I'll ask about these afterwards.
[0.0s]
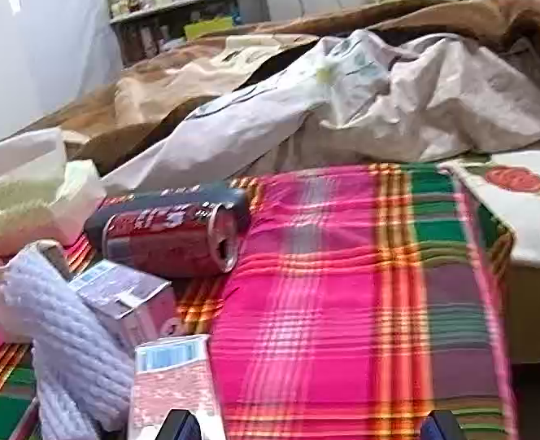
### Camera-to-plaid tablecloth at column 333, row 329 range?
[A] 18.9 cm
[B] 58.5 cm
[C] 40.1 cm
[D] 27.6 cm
[D]

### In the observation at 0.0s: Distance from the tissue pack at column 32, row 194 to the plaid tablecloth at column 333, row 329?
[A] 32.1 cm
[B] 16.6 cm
[A]

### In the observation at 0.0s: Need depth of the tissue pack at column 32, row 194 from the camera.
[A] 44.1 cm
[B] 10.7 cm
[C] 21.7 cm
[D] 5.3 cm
[A]

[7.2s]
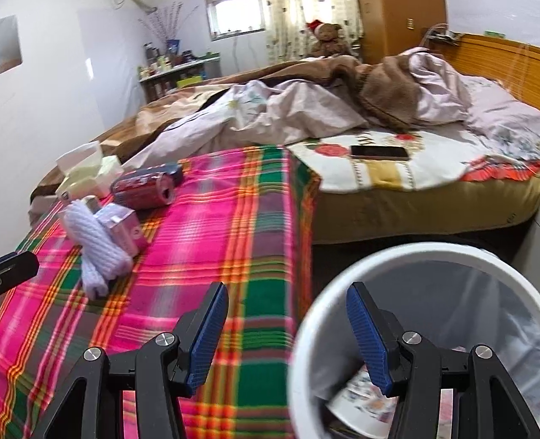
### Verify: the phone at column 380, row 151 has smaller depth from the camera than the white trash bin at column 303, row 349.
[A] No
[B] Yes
[A]

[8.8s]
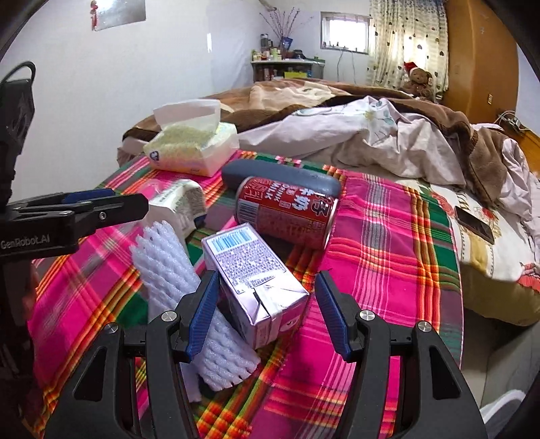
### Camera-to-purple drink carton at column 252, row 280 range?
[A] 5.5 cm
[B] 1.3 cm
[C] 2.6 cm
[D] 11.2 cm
[D]

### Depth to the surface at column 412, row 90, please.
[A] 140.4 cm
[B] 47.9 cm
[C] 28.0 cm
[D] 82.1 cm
[A]

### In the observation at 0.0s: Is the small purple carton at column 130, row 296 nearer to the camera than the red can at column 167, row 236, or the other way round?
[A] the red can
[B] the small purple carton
[B]

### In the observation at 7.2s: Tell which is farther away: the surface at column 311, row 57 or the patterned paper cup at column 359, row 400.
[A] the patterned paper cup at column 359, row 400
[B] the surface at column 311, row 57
[B]

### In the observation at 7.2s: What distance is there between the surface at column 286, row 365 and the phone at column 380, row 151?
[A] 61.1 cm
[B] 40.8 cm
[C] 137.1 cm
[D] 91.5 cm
[A]

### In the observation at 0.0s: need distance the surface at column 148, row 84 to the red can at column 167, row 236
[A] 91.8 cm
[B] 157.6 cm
[A]

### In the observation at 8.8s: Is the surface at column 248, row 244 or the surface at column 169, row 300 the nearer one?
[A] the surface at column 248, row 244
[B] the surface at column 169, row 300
[B]

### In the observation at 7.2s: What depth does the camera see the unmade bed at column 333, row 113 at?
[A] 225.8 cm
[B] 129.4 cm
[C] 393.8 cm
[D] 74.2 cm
[D]

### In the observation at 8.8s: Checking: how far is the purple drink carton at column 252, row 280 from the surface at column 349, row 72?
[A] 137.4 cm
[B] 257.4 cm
[B]

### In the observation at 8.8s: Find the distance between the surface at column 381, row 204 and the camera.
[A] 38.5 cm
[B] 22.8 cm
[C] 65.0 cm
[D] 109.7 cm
[B]

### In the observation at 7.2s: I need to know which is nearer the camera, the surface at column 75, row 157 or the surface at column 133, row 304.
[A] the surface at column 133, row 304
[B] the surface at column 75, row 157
[A]

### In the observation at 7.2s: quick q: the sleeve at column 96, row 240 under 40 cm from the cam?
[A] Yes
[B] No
[A]

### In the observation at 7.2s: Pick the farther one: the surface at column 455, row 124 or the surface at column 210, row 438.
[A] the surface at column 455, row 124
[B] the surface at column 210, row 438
[A]

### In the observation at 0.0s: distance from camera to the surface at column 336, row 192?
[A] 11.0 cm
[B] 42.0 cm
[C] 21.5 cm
[B]

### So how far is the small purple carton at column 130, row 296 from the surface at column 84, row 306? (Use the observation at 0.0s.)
2.5 cm

